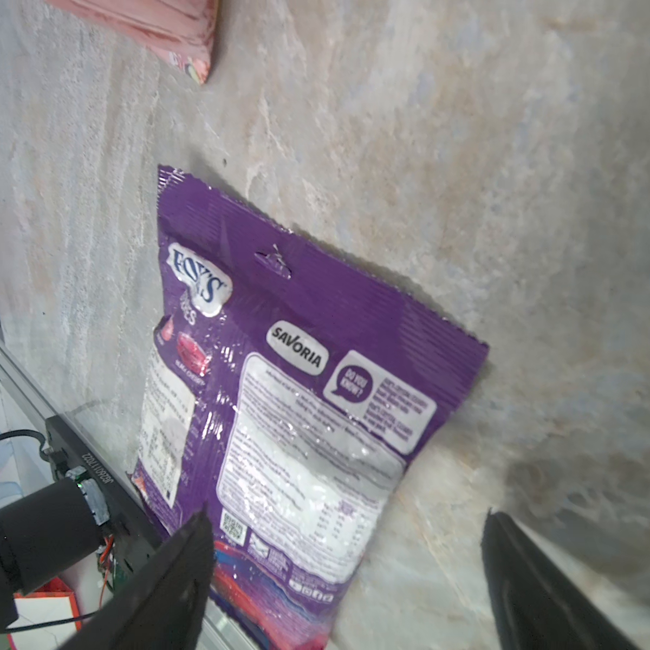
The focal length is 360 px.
Q: What's the straight-line gap from fingertip to the purple packet at column 310, row 375?
Options: 4.0 cm | 8.1 cm | 2.0 cm
A: 4.0 cm
